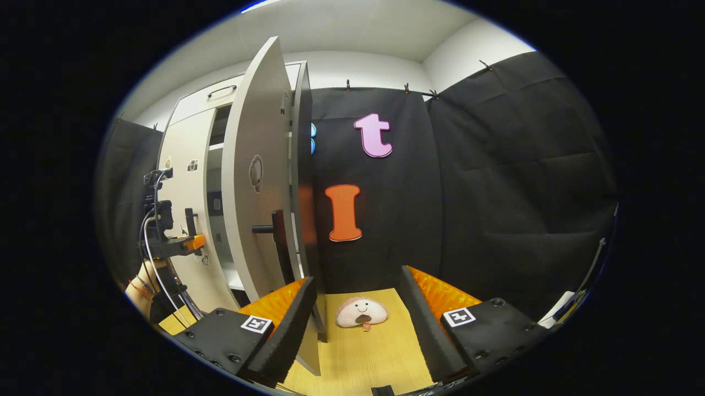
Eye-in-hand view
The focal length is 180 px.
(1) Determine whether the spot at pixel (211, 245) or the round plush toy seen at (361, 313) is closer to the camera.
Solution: The spot at pixel (211, 245).
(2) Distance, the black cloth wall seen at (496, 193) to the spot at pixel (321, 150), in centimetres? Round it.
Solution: 89 cm.
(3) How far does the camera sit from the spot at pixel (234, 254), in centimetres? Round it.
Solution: 14 cm.
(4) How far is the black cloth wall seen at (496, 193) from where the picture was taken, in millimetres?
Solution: 636 mm.
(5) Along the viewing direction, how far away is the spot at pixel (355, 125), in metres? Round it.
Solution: 0.85 m.
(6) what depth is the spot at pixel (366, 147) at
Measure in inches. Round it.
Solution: 34 in.
